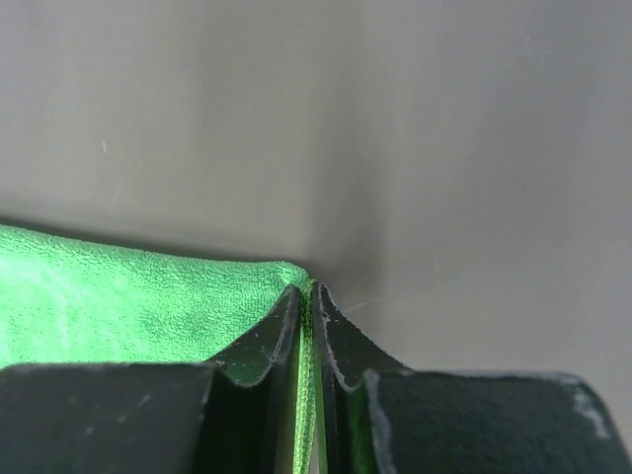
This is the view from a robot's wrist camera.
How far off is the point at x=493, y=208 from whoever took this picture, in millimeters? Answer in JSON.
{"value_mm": 137}

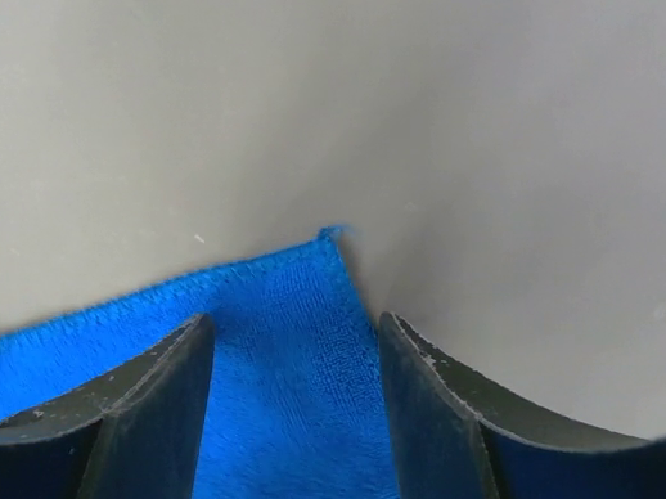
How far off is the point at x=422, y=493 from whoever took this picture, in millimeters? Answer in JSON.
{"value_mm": 95}

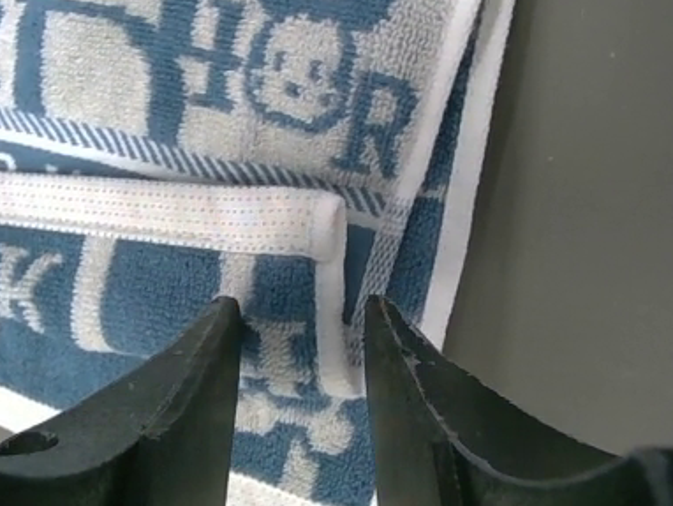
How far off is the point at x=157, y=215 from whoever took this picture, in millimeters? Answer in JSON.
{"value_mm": 167}

